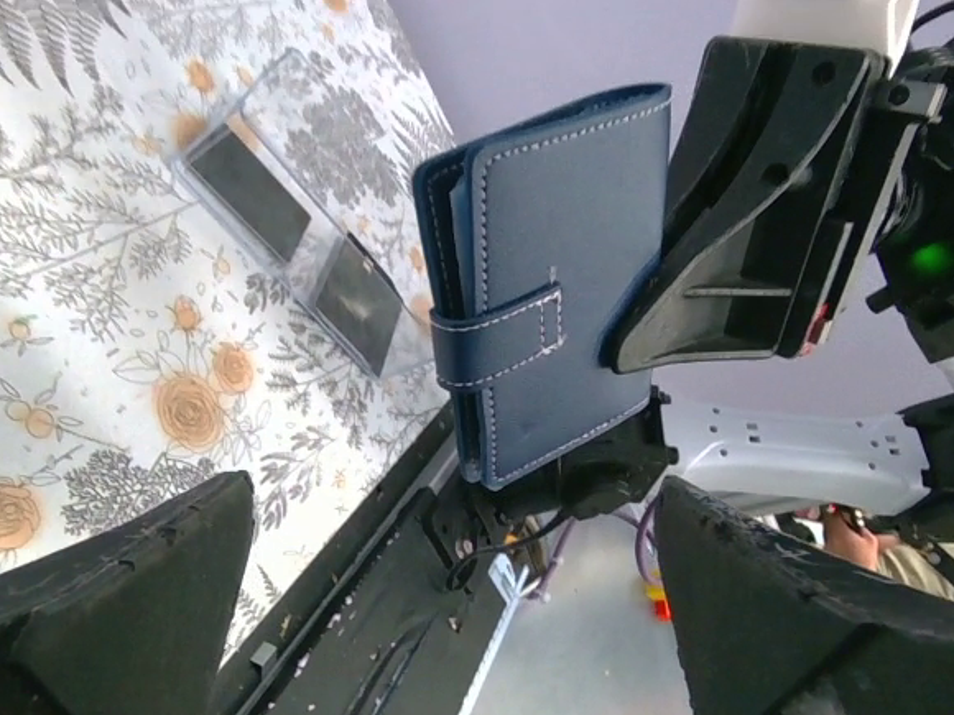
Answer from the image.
Q: To set a block down between the blue wallet and the card near (229,168) in the image, which side of the card near (229,168) should it go on, left or right? Answer in JSON.
A: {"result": "right"}
Q: If the blue wallet is to end up where the card near (229,168) is now, must it go right or left in the camera view? Answer in JSON.
A: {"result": "left"}
